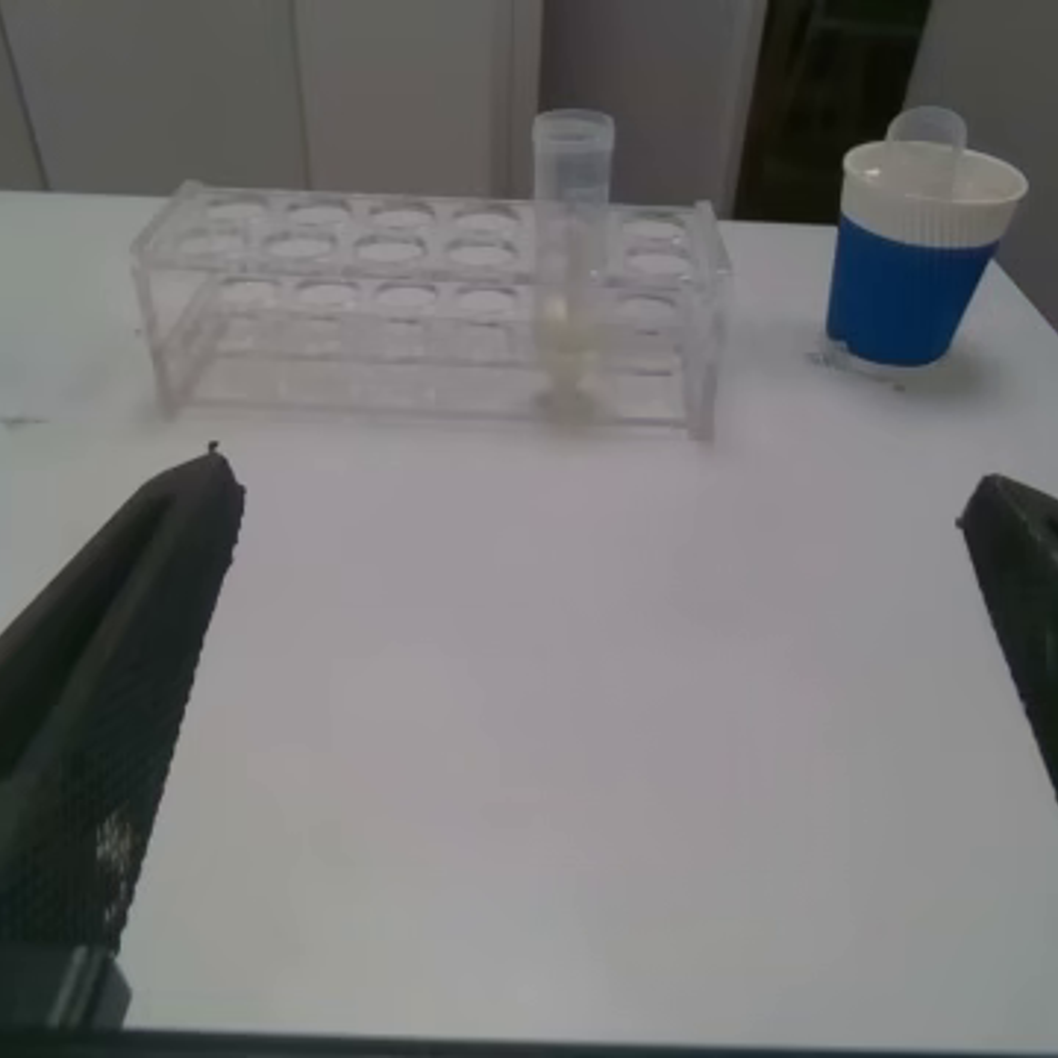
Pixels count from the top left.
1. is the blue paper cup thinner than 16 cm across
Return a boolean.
true
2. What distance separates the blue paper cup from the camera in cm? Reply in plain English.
About 40.7 cm from the camera.
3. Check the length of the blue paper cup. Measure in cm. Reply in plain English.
It's 9.7 cm long.
